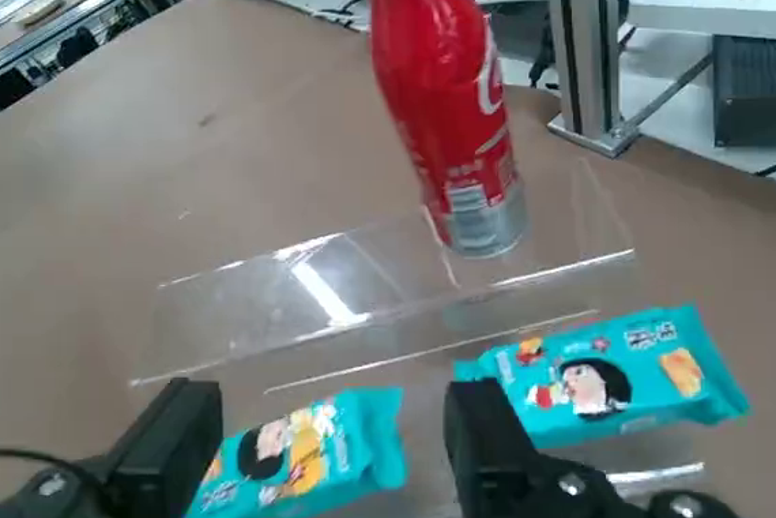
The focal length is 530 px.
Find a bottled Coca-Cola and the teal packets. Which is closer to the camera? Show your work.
Bottled Coca-Cola: pixel (443, 77), depth: about 20.7 cm
Teal packets: pixel (601, 376), depth: about 23.8 cm
Compare the depths: 20.7 < 23.8
Answer: bottled Coca-Cola
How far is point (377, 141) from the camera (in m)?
0.64
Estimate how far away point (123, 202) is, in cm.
75.6
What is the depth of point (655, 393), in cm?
22.6
